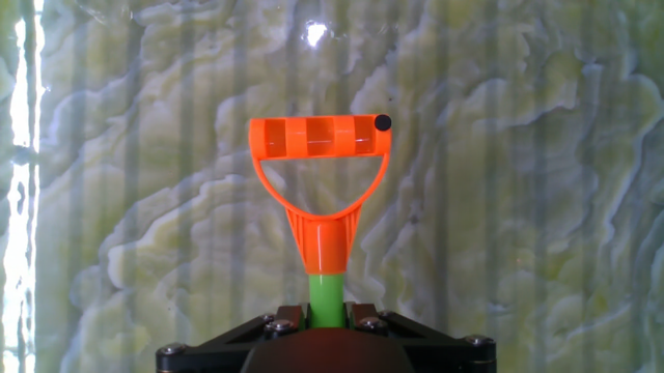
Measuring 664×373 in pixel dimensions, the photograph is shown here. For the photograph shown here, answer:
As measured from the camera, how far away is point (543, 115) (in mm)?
380

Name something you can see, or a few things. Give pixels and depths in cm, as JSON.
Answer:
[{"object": "shovel", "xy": [322, 197], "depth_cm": 36.7}]

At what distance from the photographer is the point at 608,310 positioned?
0.380 meters

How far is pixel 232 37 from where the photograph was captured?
0.365 meters

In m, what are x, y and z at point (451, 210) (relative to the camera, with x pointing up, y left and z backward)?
(-0.023, -0.093, -0.373)

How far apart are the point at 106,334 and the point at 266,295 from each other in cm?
12.2

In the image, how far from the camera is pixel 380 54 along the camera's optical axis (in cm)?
37.2

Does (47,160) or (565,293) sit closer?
(47,160)

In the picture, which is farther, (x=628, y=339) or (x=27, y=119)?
(x=628, y=339)

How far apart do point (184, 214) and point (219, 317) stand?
8.3 centimetres

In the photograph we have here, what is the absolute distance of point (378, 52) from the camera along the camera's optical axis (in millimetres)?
372

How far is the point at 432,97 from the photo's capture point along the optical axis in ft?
1.229

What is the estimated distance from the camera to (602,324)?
379 mm

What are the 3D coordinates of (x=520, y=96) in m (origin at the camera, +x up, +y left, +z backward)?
(0.069, -0.149, -0.379)

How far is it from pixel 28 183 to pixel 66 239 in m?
0.051

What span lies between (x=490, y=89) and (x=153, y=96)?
0.868 feet

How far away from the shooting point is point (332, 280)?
160mm
